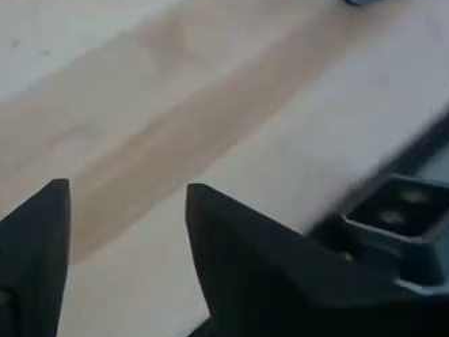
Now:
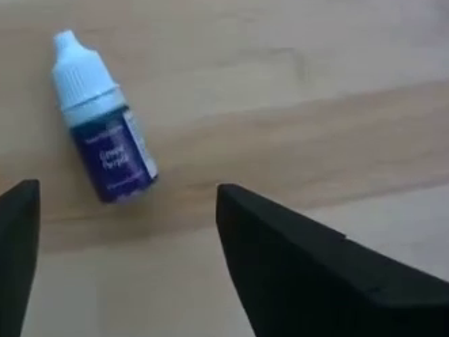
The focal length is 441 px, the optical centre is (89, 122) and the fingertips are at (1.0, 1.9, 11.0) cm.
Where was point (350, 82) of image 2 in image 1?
[123, 128]
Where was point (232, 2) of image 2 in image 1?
[29, 110]
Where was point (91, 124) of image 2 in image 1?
out of view
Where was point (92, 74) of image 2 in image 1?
out of view
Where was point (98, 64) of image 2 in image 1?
out of view
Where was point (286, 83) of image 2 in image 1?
[85, 147]
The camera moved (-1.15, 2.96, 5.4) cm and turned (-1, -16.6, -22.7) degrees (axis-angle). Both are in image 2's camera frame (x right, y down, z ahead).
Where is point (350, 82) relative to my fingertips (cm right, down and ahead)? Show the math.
In image 1: (123, 128)
Lens distortion: small
Corrected for the turn = (123, 128) rotated by (1, 16.6, 22.7) degrees = (251, 160)
Disparity in x = 251 − 350 = -99 px
Pixels from centre = 251 − 89 = 162 px
Depth = (focal length × move right − pixels from centre × move ahead) / disparity = (441 × (-1.15) − 162 × 5.4) / (-99) = (-507.15 − 874.8) / (-99) = -1381.95 / (-99) = 14.0 cm
Right of the camera = (x − centre x) × depth / focal length = (350 − 89) × 14.0 / 441 = 8.3 cm
Down from the camera = (y − centre y) × depth / focal length = (82 − 122) × 14.0 / 441 = -1.3 cm
From the fingertips = (right, down, depth) − fingertips = (8.3, -1.3, 14.0) − (1.0, 1.9, 11.0) = (7.3, -3.2, 3.0) cm
Would the fingertips close on that exact spot? no
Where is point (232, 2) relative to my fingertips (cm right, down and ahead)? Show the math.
In image 1: (29, 110)
Lens distortion: small
Corrected for the turn = (29, 110) rotated by (1, 16.6, 22.7) degrees = (165, 105)
Disparity in y = 105 − 2 = 103 px
Pixels from centre = 105 − 122 = -17 px
Depth = (focal length × move down − pixels from centre × move ahead) / disparity = (441 × 2.96 − (-17) × 5.4) / 103 = (1305.36 − (-91.8)) / 103 = 1397.16 / 103 = 13.6 cm
Right of the camera = (x − centre x) × depth / focal length = (232 − 89) × 13.6 / 441 = 4.4 cm
Down from the camera = (y − centre y) × depth / focal length = (2 − 122) × 13.6 / 441 = -3.7 cm
From the fingertips = (right, down, depth) − fingertips = (4.4, -3.7, 13.6) − (1.0, 1.9, 11.0) = (3.4, -5.6, 2.6) cm
Would the fingertips close on that exact spot? no
